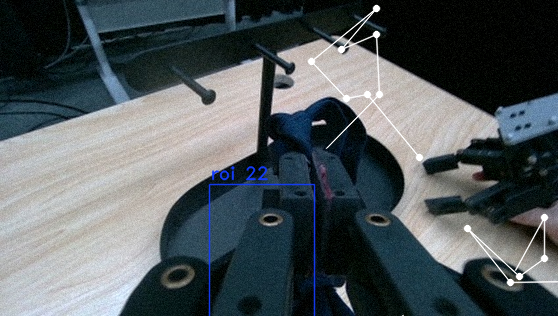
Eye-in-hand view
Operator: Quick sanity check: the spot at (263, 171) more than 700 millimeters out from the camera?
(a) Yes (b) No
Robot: b
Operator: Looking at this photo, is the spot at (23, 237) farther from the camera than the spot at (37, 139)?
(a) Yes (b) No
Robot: b
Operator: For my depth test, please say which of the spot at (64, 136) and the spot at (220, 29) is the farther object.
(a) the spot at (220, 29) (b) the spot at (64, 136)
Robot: a
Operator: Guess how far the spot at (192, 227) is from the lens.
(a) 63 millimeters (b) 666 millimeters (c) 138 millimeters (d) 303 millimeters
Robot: d
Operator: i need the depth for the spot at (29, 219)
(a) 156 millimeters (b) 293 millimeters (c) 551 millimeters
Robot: b
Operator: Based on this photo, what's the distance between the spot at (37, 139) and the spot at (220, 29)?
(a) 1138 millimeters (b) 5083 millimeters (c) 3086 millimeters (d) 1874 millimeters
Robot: d
